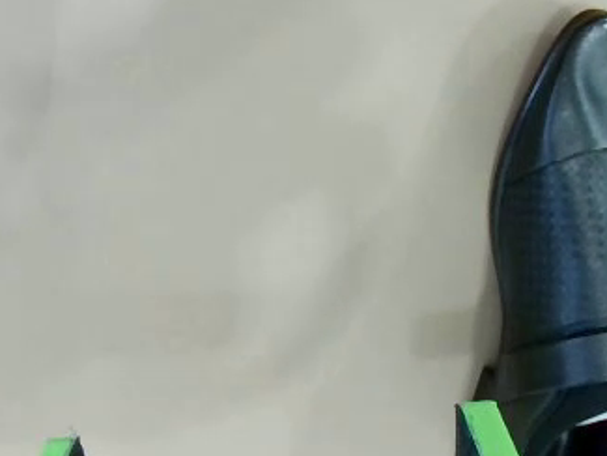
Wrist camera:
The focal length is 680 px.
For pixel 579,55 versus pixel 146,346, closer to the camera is pixel 579,55.
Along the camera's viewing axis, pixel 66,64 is 276 mm out.
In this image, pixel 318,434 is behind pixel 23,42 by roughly 102 mm.
